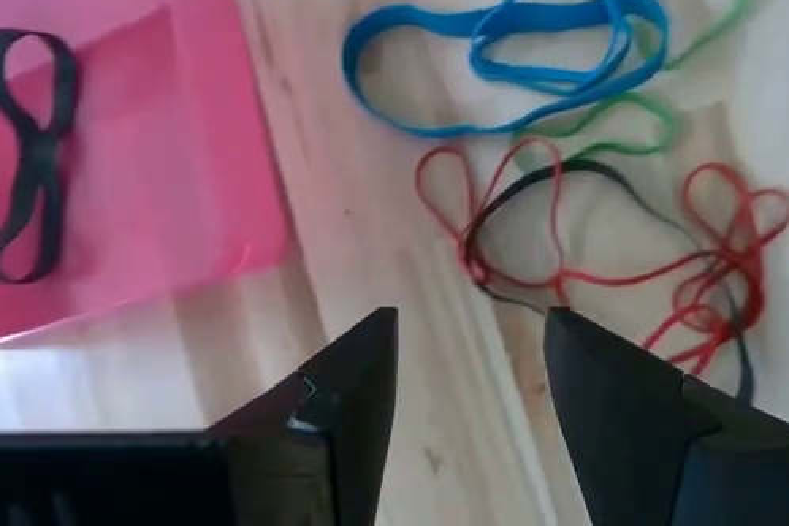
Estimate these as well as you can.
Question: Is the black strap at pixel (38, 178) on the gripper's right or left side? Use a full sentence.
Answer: From the hand's current position, the black strap at pixel (38, 178) is to the left.

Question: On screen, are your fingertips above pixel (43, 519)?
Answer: Yes.

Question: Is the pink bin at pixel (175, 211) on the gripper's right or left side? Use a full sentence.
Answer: From the hand's current position, the pink bin at pixel (175, 211) is to the left.

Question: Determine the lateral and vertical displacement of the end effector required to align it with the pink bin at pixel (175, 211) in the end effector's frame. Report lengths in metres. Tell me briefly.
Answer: Move 0.159 metres to the left and 0.026 metres down.

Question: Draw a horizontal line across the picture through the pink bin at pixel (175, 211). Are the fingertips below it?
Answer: Yes.

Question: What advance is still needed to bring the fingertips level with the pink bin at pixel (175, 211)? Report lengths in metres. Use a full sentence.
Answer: The axial distance from the jaws to the pink bin at pixel (175, 211) is 0.184 metres.

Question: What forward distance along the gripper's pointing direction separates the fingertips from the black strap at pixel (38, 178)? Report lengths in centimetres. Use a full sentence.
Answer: The gripper's remaining advance to be level with the black strap at pixel (38, 178) is 20.7 centimetres.

